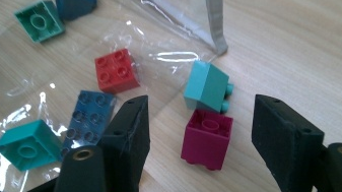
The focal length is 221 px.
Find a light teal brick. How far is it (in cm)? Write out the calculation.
Pixel: (208, 86)
Edge pixels: (203, 108), (214, 67)
Span in pixels = √((214 − 203)² + (108 − 67)²) = 42 px
Physical span ≈ 3.3 cm
Distance from the camera = focal length × physical span / span in pixels = 221 × 3.3 / 42 = 17.4 cm
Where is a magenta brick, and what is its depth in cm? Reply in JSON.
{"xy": [208, 139], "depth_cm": 15.0}
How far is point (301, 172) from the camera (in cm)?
7.4
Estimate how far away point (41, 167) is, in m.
0.189
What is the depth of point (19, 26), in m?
0.244
